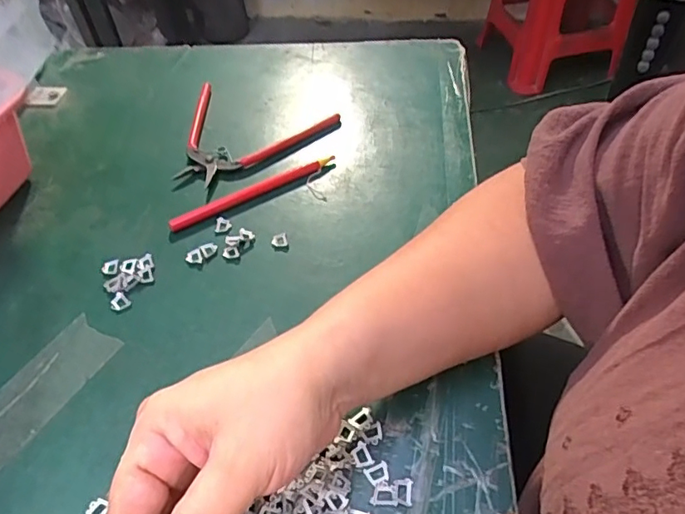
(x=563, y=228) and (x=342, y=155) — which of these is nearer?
(x=563, y=228)

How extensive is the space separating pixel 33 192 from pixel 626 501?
45.9cm

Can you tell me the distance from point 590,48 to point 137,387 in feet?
6.111

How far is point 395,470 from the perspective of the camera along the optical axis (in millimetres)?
276

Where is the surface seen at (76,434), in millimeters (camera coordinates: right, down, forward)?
(-152, 102, 302)

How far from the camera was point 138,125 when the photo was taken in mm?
477

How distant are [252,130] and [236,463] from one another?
354mm

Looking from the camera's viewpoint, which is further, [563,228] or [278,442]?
[563,228]

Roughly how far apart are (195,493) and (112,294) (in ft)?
0.676

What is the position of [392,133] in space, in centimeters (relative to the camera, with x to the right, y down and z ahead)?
(4.4, -10.7, 45.7)

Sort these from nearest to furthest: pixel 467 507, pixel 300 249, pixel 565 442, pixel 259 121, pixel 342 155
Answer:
pixel 565 442 → pixel 467 507 → pixel 300 249 → pixel 342 155 → pixel 259 121

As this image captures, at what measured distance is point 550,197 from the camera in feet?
0.933

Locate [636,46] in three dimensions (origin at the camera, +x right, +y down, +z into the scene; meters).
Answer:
(0.380, -0.272, 0.682)

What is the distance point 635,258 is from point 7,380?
1.191ft

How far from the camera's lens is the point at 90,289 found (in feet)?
1.205

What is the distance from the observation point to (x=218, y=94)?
1.650ft

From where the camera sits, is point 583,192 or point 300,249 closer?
point 583,192

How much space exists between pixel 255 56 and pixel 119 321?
0.322m

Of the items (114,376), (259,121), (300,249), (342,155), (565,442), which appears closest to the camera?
(565,442)

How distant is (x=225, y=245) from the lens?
383 mm

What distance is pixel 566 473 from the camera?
0.224 m

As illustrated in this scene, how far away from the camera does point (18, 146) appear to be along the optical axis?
1.353 ft

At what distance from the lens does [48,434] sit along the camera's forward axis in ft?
0.996
